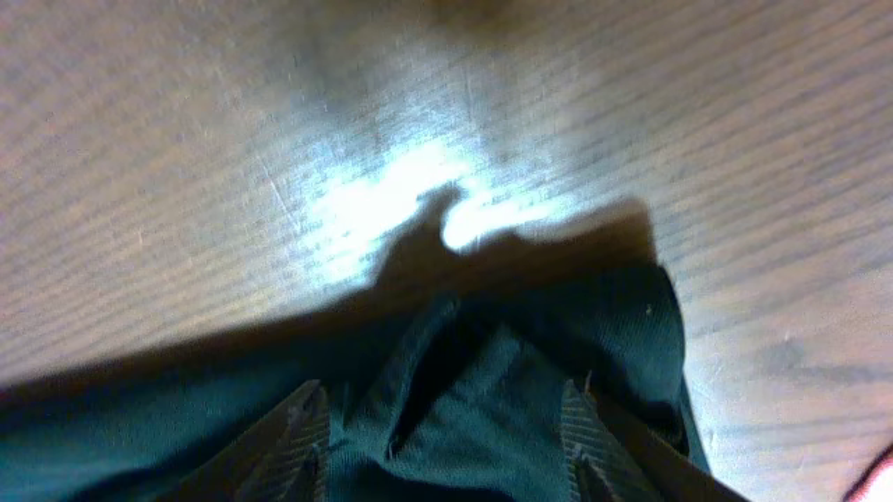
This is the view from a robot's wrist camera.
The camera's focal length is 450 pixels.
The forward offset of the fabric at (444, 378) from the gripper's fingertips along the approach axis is 1.9 cm.
